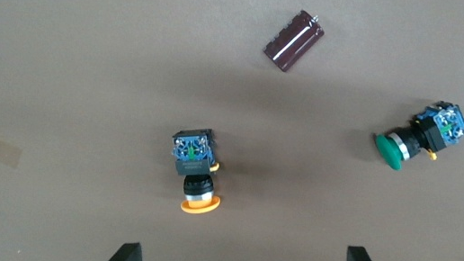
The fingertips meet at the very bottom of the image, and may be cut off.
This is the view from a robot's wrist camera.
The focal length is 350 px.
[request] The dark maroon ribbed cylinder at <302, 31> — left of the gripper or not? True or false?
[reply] False
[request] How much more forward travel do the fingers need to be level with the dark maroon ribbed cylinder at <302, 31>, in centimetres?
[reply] 15.6 cm
